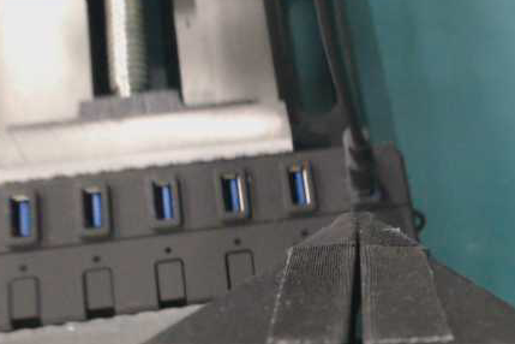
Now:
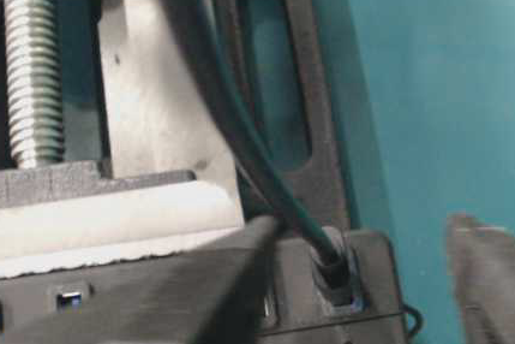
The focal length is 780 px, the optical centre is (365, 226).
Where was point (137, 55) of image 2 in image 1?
[203, 19]
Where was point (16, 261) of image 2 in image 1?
[119, 160]
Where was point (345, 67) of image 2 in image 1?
[363, 39]
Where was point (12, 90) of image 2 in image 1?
[113, 42]
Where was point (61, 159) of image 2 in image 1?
[149, 91]
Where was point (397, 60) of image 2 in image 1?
[405, 34]
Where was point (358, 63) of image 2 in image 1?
[373, 36]
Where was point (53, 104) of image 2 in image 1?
[143, 51]
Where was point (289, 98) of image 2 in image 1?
[318, 62]
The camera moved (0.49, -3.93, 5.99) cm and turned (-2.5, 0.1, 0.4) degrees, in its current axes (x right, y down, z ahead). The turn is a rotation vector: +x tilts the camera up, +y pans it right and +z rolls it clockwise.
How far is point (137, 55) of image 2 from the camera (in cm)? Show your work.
In image 1: (203, 19)
Lens distortion: small
Corrected for the turn = (203, 19) rotated by (2.5, -0.1, -0.4) degrees = (198, -17)
Disparity in y = -17 - 55 = -72 px
Pixels from centre = -17 - 226 = -243 px
Depth = (focal length * move down - pixels from centre * move ahead) / disparity = (780 * (-3.93) - (-243) * 5.99) / (-72) = (-3065.4 - (-1455.57)) / (-72) = -1609.83 / (-72) = 22.4 cm
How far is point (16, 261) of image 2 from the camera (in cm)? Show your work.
In image 1: (119, 160)
Lens distortion: small
Corrected for the turn = (119, 160) rotated by (2.5, -0.1, -0.4) degrees = (116, 127)
Disparity in y = 127 - 261 = -134 px
Pixels from centre = 127 - 226 = -99 px
Depth = (focal length * move down - pixels from centre * move ahead) / disparity = (780 * (-3.93) - (-99) * 5.99) / (-134) = (-3065.4 - (-593.01)) / (-134) = -2472.39 / (-134) = 18.5 cm
